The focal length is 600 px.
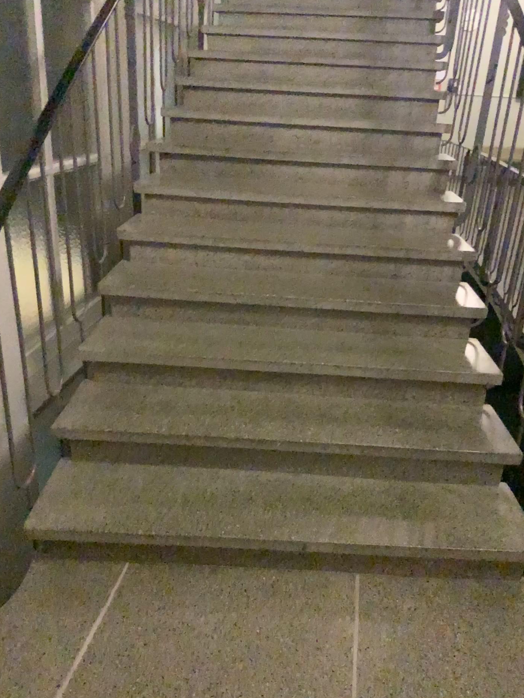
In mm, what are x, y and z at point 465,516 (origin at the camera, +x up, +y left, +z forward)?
(-553, -670, 1984)

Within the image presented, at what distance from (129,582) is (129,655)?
27cm

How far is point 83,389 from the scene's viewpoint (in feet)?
7.56

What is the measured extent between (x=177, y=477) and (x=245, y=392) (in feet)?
1.28

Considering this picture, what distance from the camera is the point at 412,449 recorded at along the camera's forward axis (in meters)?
2.13

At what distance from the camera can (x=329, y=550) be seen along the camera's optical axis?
1.92 meters

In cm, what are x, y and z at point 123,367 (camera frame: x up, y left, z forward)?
(-7, 56, 242)

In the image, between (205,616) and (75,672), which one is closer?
(75,672)

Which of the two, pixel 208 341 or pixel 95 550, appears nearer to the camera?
pixel 95 550

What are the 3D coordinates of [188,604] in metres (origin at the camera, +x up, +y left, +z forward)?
(-0.75, 0.22, 1.78)

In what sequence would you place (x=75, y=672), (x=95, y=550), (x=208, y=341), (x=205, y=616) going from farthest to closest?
1. (x=208, y=341)
2. (x=95, y=550)
3. (x=205, y=616)
4. (x=75, y=672)

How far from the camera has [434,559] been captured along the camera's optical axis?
192 centimetres

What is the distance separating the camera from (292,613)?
1.77 m

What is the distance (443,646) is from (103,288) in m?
1.84

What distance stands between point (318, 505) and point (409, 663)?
0.54m

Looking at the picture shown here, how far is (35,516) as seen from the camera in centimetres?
190

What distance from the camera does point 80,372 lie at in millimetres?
2397

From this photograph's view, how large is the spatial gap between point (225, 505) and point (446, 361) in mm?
1030

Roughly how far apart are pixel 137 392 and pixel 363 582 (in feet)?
3.41

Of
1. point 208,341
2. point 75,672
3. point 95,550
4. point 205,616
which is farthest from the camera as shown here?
point 208,341

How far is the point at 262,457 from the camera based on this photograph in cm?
223

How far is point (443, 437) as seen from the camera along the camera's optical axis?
2169 millimetres
